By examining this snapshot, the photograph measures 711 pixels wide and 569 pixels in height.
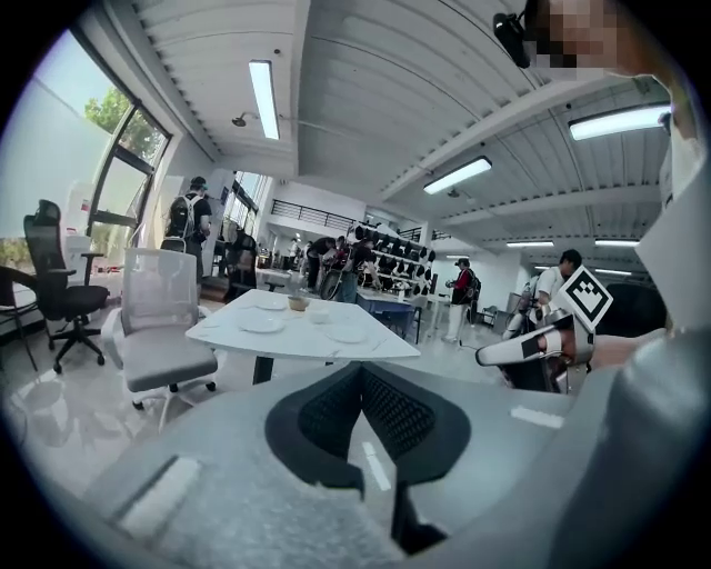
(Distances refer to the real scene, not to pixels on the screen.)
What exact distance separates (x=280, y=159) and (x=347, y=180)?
4.888ft

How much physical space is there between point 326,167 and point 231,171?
107.54 inches

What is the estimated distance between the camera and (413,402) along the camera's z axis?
6.4 centimetres

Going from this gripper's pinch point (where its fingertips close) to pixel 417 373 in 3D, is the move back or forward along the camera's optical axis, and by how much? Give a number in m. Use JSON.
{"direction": "back", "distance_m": 0.023}

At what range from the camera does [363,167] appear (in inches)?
111.21

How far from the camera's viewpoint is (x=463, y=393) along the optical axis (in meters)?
0.060

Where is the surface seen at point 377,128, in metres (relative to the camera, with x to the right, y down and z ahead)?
(0.256, -2.063, 1.801)

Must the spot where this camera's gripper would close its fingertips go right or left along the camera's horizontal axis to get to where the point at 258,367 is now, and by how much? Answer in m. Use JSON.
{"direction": "left", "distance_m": 0.361}

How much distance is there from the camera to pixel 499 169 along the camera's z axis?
5.840ft

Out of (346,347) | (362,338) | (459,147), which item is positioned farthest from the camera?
(459,147)

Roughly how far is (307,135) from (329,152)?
535 mm

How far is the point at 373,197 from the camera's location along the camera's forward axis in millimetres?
3744

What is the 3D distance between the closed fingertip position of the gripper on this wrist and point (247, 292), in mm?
937

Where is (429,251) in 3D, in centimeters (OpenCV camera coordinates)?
(165.6, -67.5, 370.8)

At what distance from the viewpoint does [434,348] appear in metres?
2.619

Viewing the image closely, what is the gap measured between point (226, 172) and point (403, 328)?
5234 millimetres

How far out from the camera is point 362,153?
2428mm

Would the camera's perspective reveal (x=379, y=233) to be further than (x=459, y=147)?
Yes

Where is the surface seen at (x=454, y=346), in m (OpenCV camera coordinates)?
(1.843, 1.253, 2.826)

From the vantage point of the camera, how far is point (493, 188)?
7.451 ft

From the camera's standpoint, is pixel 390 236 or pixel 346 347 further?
pixel 390 236

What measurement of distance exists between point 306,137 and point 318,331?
296.0 cm

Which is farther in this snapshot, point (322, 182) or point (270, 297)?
point (322, 182)

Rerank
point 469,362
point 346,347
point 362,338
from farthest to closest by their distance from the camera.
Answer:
point 469,362 → point 362,338 → point 346,347

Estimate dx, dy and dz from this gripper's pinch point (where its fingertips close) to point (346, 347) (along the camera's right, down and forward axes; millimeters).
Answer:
(-45, 151, 383)

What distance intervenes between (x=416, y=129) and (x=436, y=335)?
3.703 m

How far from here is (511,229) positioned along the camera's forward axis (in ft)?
10.968
